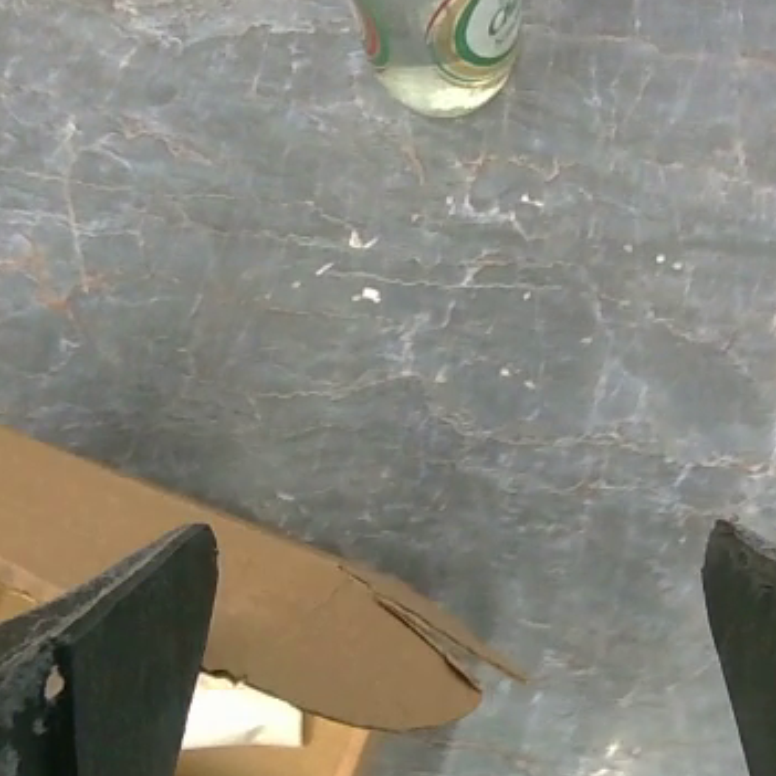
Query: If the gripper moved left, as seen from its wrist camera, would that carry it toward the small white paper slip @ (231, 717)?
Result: yes
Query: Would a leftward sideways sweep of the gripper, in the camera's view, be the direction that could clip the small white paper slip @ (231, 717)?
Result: yes
